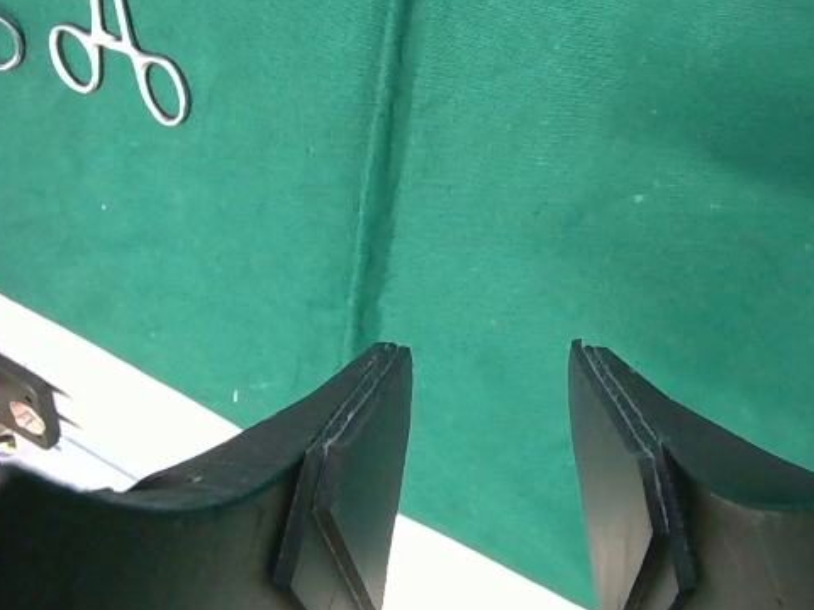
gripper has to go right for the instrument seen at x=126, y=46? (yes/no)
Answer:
no
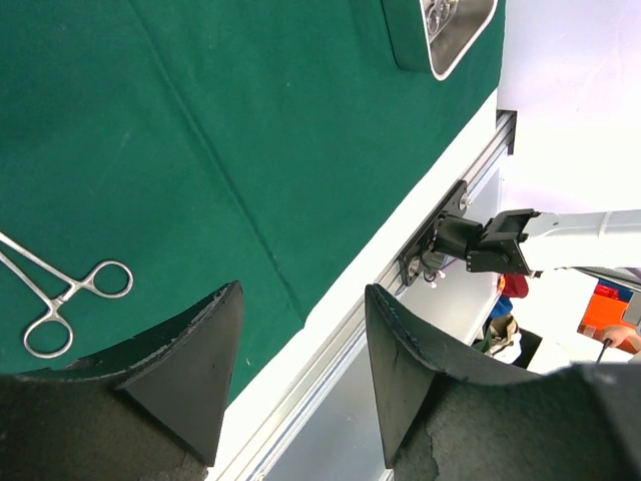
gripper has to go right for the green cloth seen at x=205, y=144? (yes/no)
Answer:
no
